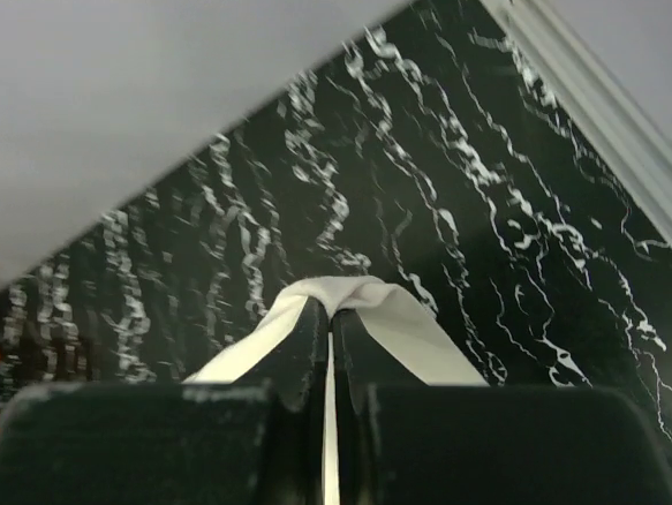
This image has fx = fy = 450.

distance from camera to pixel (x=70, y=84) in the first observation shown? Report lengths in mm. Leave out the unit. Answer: 499
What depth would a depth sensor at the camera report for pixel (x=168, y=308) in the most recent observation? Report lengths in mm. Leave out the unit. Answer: 599
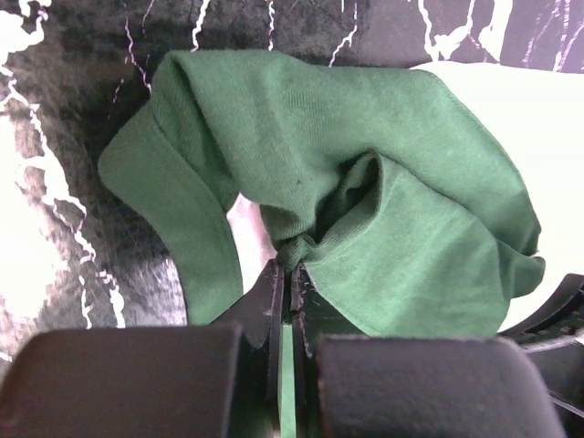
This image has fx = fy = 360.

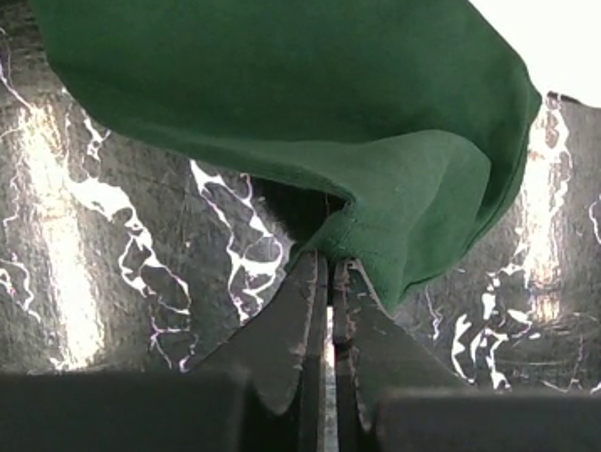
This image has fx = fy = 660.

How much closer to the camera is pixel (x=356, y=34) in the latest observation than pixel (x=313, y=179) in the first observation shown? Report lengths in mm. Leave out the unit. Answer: 266
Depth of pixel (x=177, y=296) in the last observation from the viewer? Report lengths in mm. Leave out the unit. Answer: 313
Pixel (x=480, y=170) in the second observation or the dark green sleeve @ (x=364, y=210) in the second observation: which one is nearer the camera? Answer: dark green sleeve @ (x=364, y=210) in the second observation
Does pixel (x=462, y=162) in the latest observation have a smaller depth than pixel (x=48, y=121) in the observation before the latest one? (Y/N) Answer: N
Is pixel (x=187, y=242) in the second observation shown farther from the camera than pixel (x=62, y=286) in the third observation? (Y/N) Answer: N
